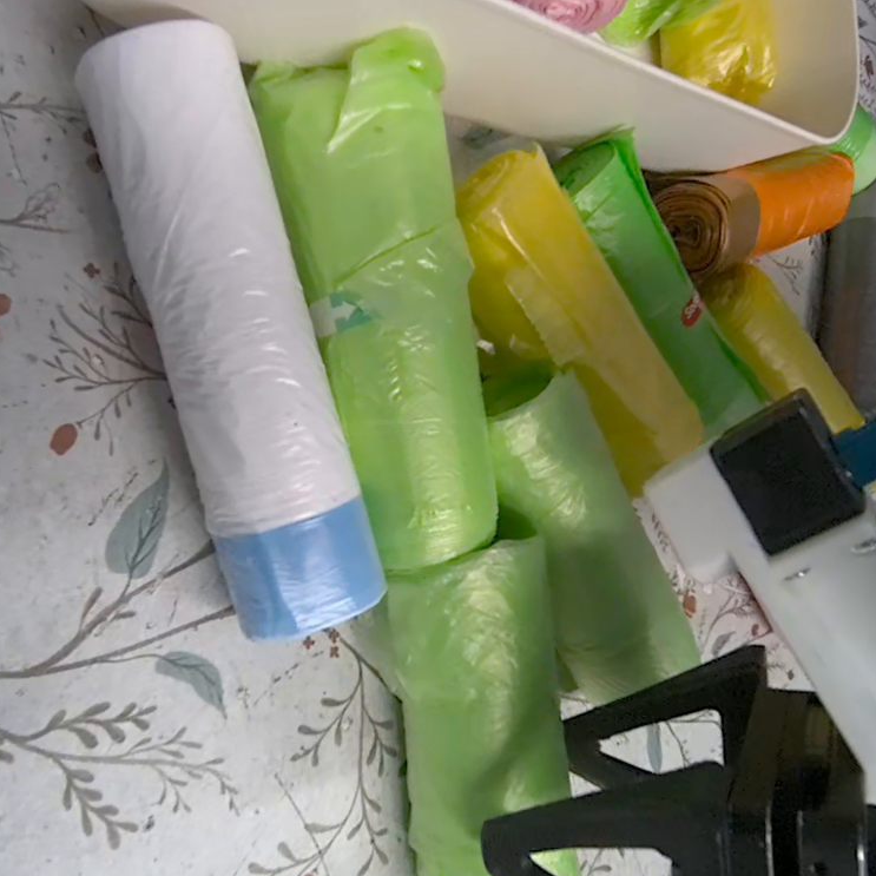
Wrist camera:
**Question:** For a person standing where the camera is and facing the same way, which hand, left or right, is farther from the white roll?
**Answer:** Right.

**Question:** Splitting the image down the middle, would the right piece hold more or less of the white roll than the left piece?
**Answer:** Less.

